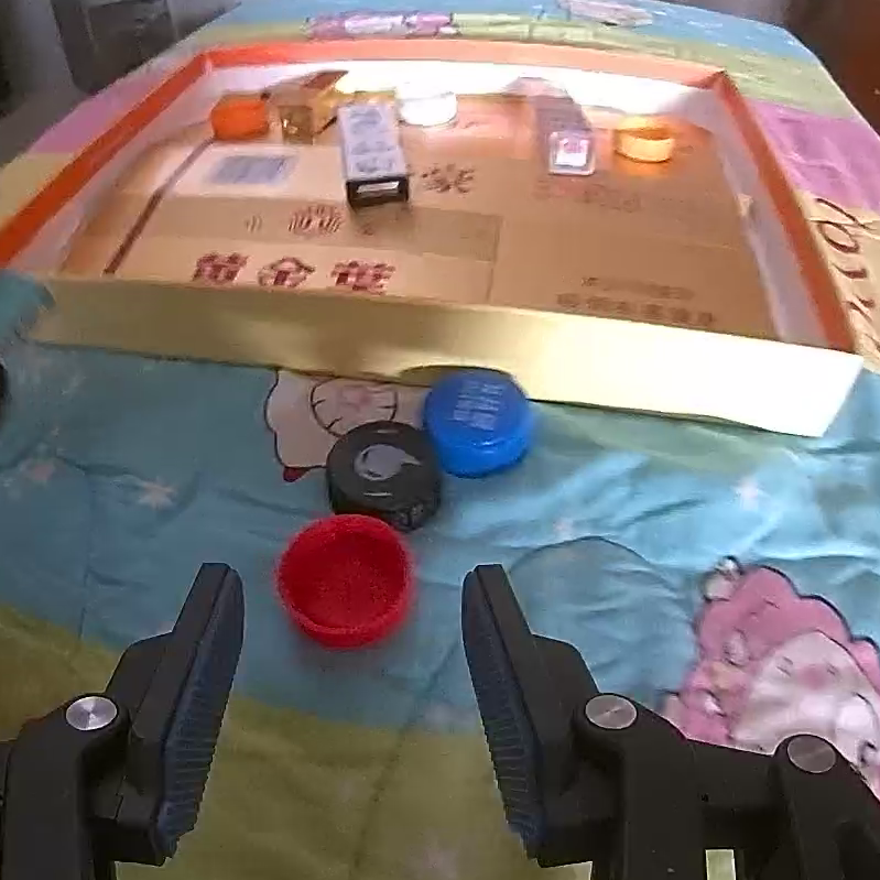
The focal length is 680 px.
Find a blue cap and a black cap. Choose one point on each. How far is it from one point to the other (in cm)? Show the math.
Blue cap: at (477, 410), depth ≈ 17.5 cm
Black cap: at (384, 475), depth ≈ 16.7 cm
Difference in the image plane ≈ 2.9 cm
Depth difference = 17.5 - 16.7 = 0.8 cm
Straight-line distance = sqrt(difference in the image plane^2 + depth difference^2) = sqrt(2.9^2 + 0.8^2) = 3.0 cm
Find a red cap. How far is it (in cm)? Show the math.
Location: (343, 568)
Opposite edges: (286, 606), (409, 554)
Size in the image = sqrt((409 - 286)^2 + (606 - 554)^2) = 134 px
True size ≈ 3.1 cm
Distance from the camera = focal length * true size / size in the image = 680 * 3.1 / 134 = 15.7 cm
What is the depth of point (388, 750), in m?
0.13
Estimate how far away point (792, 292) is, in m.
0.20
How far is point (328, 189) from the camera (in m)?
0.27
